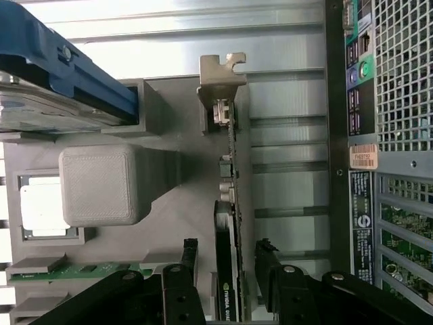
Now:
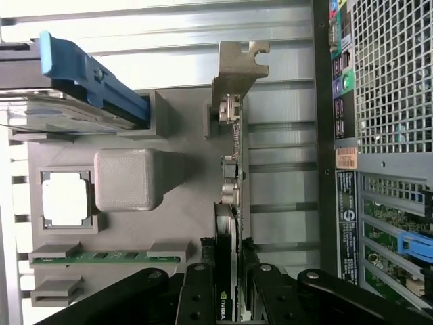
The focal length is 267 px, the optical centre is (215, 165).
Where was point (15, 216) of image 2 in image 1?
out of view
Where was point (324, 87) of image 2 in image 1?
[336, 77]
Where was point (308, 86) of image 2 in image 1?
[318, 76]
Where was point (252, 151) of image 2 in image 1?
[255, 149]
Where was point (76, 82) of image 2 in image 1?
[28, 61]
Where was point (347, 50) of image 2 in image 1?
[365, 33]
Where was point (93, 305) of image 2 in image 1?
on the gripper
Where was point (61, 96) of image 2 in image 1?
[11, 80]
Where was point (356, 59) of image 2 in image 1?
[377, 43]
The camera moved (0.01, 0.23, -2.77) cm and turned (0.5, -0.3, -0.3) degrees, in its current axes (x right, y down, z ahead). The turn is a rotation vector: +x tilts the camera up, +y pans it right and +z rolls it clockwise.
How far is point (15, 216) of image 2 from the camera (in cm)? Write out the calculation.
Same point in image 1: out of view, so can't triangulate
Depth by eye ~ 27.6 cm
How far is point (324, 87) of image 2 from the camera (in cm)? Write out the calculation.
Same point in image 1: (336, 77)
Lens distortion: small
Corrected for the turn = (336, 77) rotated by (-0.5, 0.3, 0.3) degrees = (338, 80)
Disparity in x = 338 - 324 = 14 px
Pixels from centre = 338 - 215 = 123 px
Depth = (focal length * move right - pixels from centre * move ahead) / disparity = (267 * 0.01 - 123 * (-2.77)) / 14 = (2.67 - (-340.71)) / 14 = 343.38 / 14 = 24.5 cm
